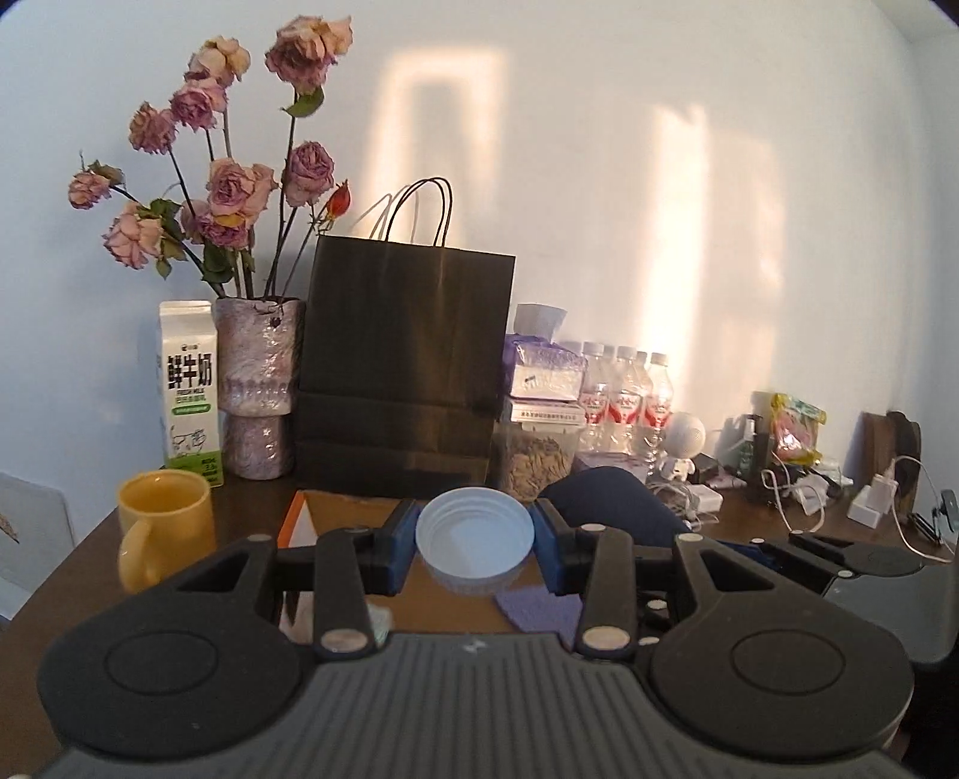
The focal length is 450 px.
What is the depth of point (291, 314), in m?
0.520
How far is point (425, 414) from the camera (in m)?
0.569
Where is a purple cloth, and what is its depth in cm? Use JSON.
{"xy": [536, 607], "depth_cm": 36.7}
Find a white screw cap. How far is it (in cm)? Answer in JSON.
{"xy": [474, 549], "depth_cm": 13.0}
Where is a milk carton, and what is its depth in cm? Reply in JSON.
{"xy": [189, 390], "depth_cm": 45.3}
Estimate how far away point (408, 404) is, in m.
0.564
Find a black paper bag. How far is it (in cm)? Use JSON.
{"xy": [407, 365], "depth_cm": 55.4}
